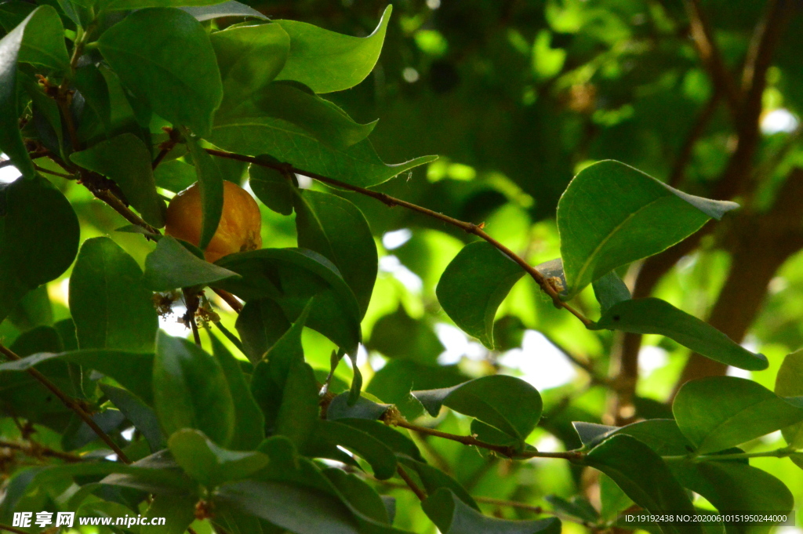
What's your best estimate of how long the green leaf at [305, 149] is?
[A] 0.04 m [B] 0.06 m [C] 0.02 m
=> [B]
Ignore everything else; how wide is the orange fruit at [229, 227]? Answer in m.
=> 0.03 m
The stem at [419, 209] and the orange fruit at [229, 227]: distance? Answer in m.
=> 0.06 m
